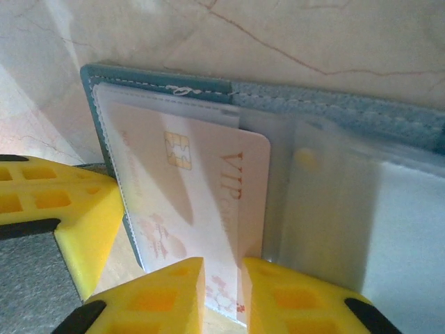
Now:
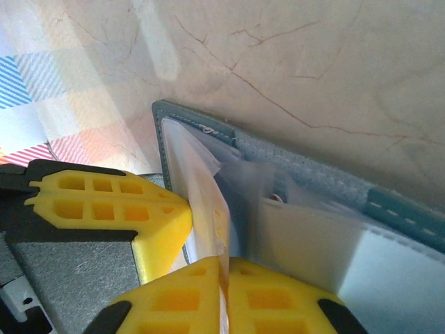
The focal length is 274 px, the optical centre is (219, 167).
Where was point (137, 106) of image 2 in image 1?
[55, 79]
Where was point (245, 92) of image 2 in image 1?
[230, 39]
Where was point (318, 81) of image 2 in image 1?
[342, 10]
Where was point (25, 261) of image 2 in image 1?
out of view
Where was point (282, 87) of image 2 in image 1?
[288, 25]
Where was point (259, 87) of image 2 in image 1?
[251, 29]
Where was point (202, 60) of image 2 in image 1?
[162, 0]
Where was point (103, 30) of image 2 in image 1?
out of view
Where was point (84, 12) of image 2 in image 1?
out of view
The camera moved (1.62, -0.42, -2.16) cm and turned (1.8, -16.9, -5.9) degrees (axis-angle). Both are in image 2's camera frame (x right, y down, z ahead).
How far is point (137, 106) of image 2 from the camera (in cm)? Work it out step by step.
Match in image 1: (55, 79)
Lens distortion: small
With the camera's turn undone = (55, 79) rotated by (-1.8, 16.9, 5.9) degrees = (159, 87)
Shift in x = 159 − 137 = 22 px
Pixels from centre = 159 − 219 = -60 px
Depth = (focal length × move right − pixels from centre × move ahead) / shift = (274 × 1.62 − (-60) × (-2.16)) / 22 = (443.88 − 129.6) / 22 = 314.28 / 22 = 14.3 cm
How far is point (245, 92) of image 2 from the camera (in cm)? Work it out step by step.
Match in image 1: (230, 39)
Lens distortion: small
With the camera's turn undone = (230, 39) rotated by (-1.8, 16.9, 5.9) degrees = (327, 48)
Shift in x = 327 − 245 = 82 px
Pixels from centre = 327 − 219 = 108 px
Depth = (focal length × move right − pixels from centre × move ahead) / shift = (274 × 1.62 − 108 × (-2.16)) / 82 = (443.88 − (-233.28)) / 82 = 677.16 / 82 = 8.3 cm
